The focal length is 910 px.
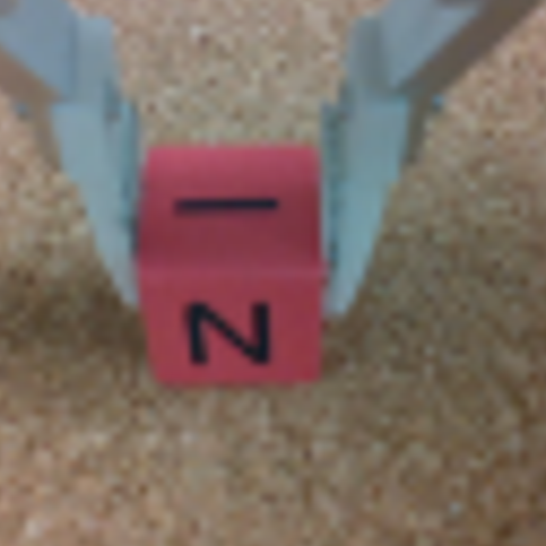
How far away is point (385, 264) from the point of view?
209 millimetres

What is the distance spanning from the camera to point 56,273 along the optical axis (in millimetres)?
208

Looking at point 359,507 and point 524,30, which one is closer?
point 359,507

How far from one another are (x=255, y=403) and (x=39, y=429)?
43 millimetres

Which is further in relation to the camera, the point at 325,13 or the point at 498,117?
the point at 325,13

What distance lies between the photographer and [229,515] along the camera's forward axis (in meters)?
0.171

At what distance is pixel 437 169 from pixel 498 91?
0.035 m

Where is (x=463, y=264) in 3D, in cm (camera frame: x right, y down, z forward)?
(4.3, -0.2, 20.9)

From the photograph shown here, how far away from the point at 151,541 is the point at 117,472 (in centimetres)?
1.6

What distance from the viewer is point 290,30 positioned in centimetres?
26.4

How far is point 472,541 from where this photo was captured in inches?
6.61

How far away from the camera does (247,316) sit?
0.172 meters

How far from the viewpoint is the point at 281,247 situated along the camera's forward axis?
0.165 m

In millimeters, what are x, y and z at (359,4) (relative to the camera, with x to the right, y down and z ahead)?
(26, -81, 272)

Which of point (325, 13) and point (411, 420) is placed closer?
point (411, 420)

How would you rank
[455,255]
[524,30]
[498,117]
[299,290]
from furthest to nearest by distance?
[524,30] → [498,117] → [455,255] → [299,290]

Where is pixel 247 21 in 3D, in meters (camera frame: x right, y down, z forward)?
(-0.008, -0.074, 0.267)

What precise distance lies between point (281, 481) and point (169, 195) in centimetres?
5.9

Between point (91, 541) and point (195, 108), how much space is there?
0.395 ft

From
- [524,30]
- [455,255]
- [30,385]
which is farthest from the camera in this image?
[524,30]

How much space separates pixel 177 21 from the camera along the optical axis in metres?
0.267

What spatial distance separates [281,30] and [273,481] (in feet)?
0.466

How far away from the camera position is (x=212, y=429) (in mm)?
182
